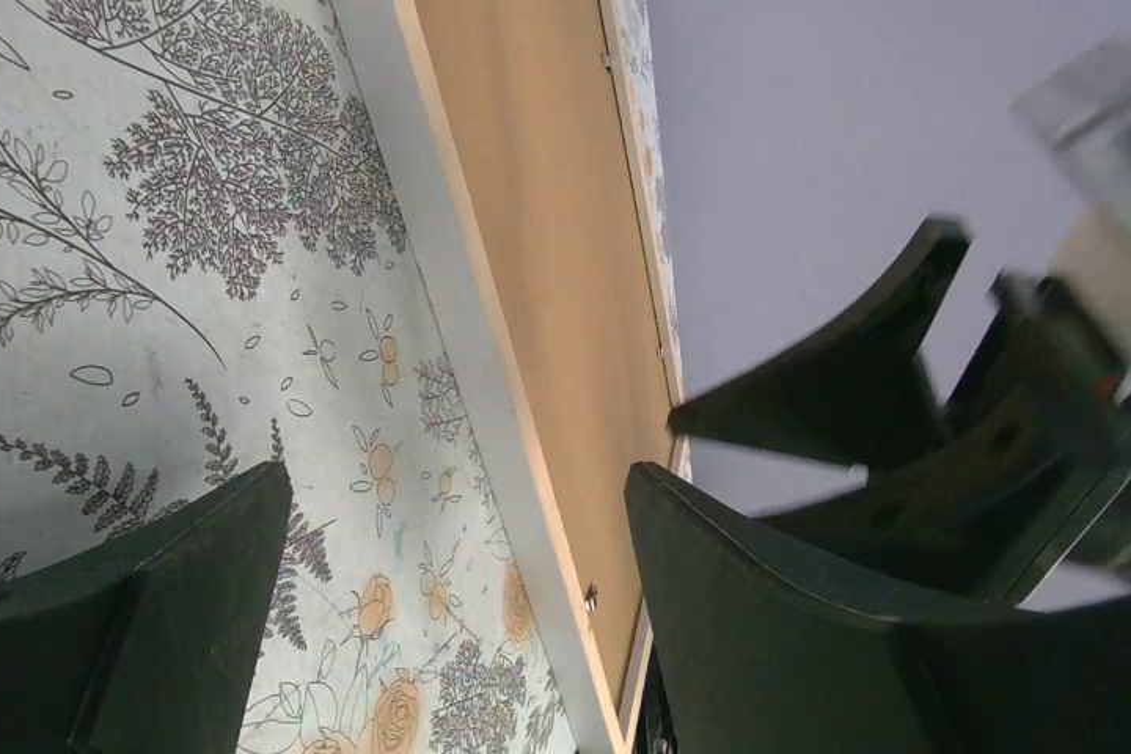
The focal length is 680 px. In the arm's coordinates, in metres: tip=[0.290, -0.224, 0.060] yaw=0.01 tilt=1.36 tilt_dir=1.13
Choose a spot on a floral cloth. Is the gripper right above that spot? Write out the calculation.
Floral cloth: at (117, 313)
Spot straight below the gripper: (277, 475)
Gap right in the picture ≈ -0.050 m
Gap up in the picture ≈ 0.029 m
Picture right, in the arm's axes = (cos(yaw), sin(yaw)) = (cos(0.01), sin(0.01)) = (1.000, 0.010)
Picture up, in the arm's axes = (-sin(yaw), cos(yaw)) = (-0.010, 1.000)
Move = gap right · picture right + gap up · picture up = -0.050 · (1.000, 0.010) + 0.029 · (-0.010, 1.000) = (-0.050, 0.029) m
Target = tip + move = (0.290, -0.224) + (-0.050, 0.029) = (0.240, -0.195) m
Length of the move = √((-0.050)² + 0.029²) = 0.058 m
Lined up (within 0.02 m)? 0.058 ≥ 0.02, so no
